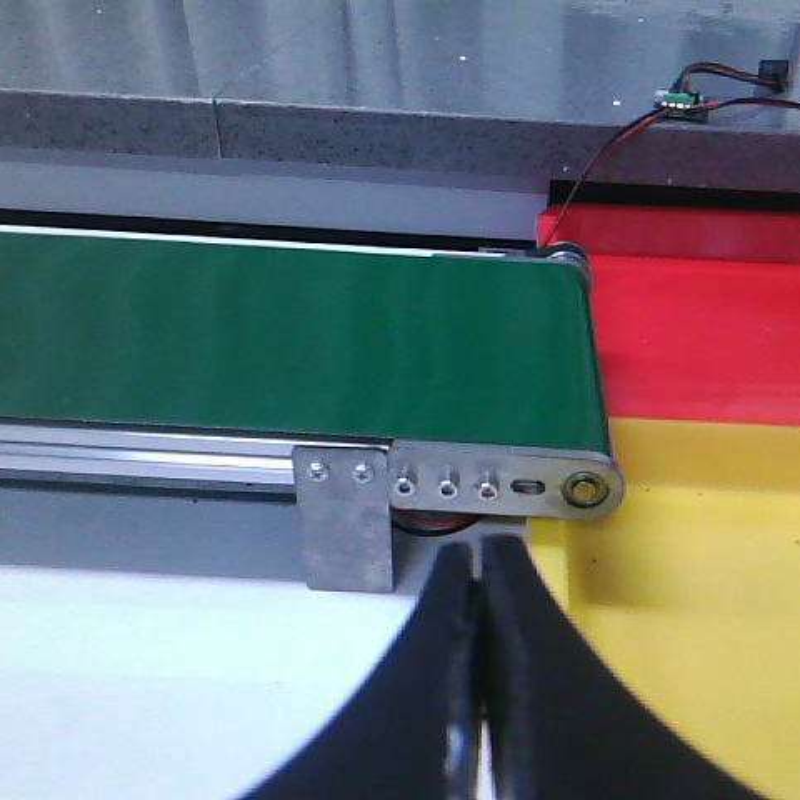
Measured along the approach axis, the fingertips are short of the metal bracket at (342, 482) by 0.162 metres.
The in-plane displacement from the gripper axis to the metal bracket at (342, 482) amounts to 0.049 metres to the left and 0.065 metres down.
